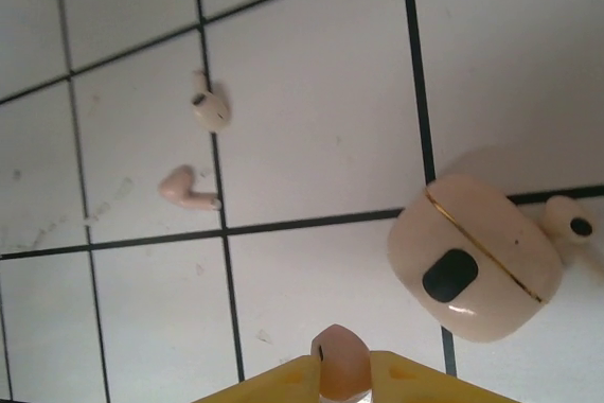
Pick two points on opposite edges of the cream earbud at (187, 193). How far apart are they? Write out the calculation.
True span ≈ 2.4 cm
Edges: (169, 174), (201, 209)
Span in the image = sqrt((201 - 169)^2 + (209 - 174)^2) = 47 px
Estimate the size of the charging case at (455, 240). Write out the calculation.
True span ≈ 5.1 cm
Edges: (415, 200), (530, 316)
Span in the image = sqrt((530 - 415)^2 + (316 - 200)^2) = 163 px
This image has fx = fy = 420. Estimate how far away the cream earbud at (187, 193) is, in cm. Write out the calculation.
Distance = focal length * true span / span in the image = 420 * 2.4 / 47 = 21.4 cm
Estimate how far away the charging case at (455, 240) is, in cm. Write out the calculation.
Distance = focal length * true span / span in the image = 420 * 5.1 / 163 = 13.1 cm
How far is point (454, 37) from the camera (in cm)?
15.1
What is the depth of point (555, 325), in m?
0.142
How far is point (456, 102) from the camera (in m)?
0.152
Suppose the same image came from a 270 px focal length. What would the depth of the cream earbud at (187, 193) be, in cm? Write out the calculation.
Distance = focal length * true span / span in the image = 270 * 2.4 / 47 = 13.8 cm
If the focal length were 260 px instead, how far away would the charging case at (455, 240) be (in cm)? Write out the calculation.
Distance = focal length * true span / span in the image = 260 * 5.1 / 163 = 8.1 cm
